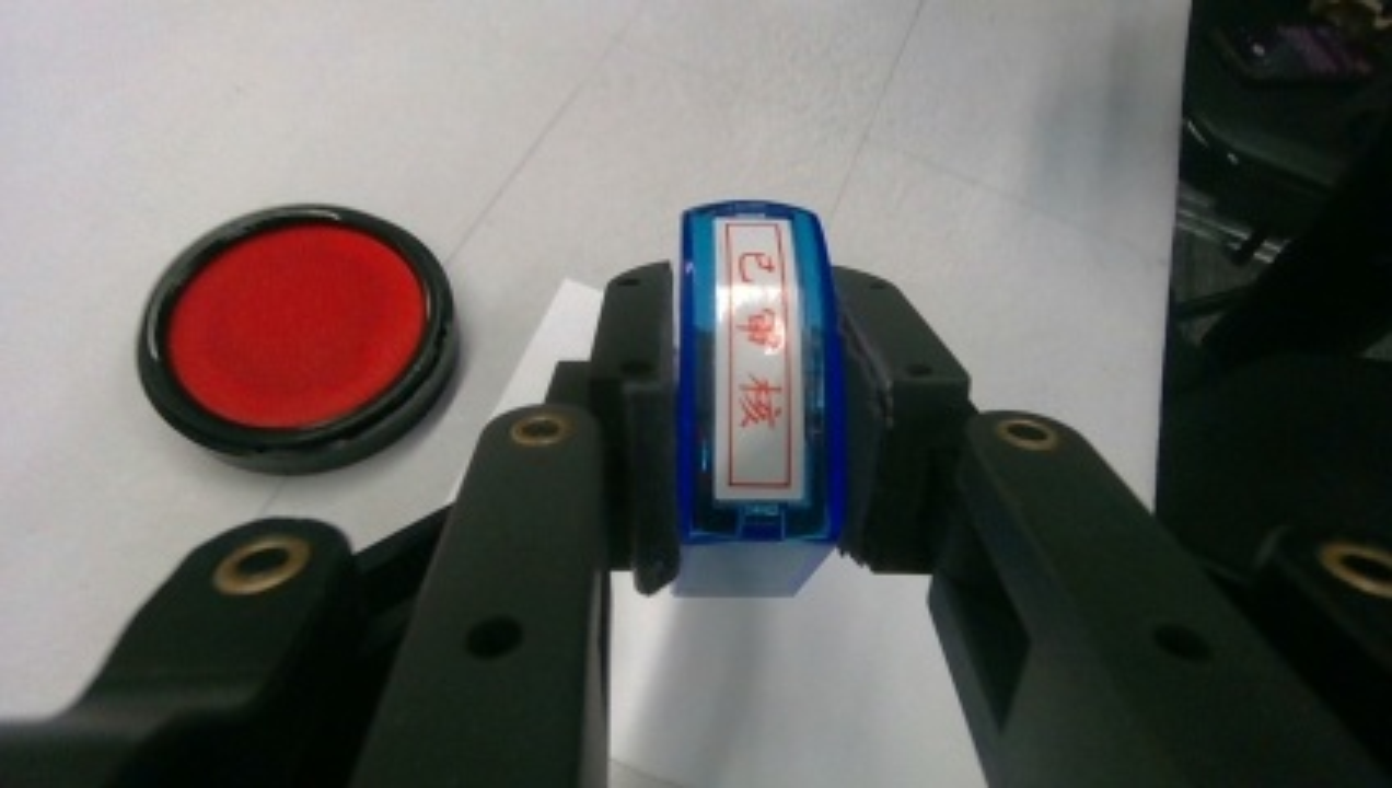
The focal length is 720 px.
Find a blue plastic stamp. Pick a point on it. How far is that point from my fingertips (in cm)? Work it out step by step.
Where the fingertips would meet: at (727, 363), depth ≈ 10.8 cm
Blue plastic stamp: at (760, 441), depth ≈ 9.2 cm
Forward = object depth - fingertip depth = 9.2 - 10.8 = -1.6 cm
Right of the fingertips ≈ 0.4 cm
Down from the fingertips ≈ 1.1 cm
Straight-line distance = √(forward² + right² + down²) = √((-1.6)² + 0.4² + 1.1²) = 2.0 cm
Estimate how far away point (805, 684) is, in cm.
15.6
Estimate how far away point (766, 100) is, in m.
0.240
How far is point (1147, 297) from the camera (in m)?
0.222
